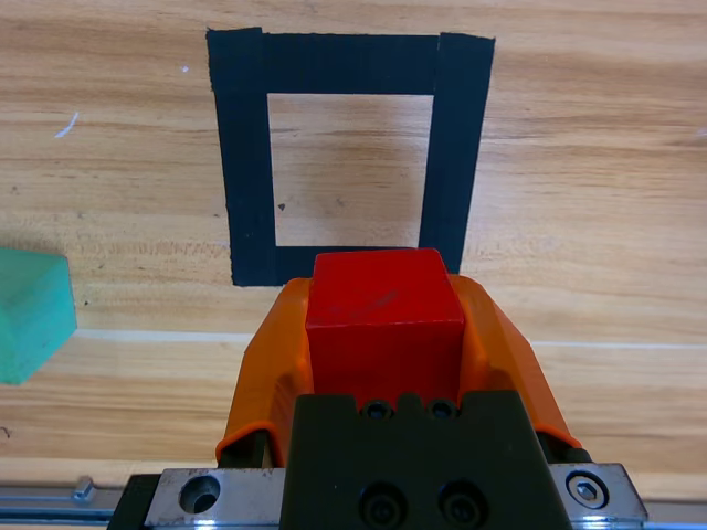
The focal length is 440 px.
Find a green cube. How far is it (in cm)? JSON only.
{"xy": [38, 315], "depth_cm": 17.9}
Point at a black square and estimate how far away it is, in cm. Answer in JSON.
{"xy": [254, 63], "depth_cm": 15.8}
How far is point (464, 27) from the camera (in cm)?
15.2
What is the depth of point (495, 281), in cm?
19.6
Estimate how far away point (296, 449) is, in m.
0.071
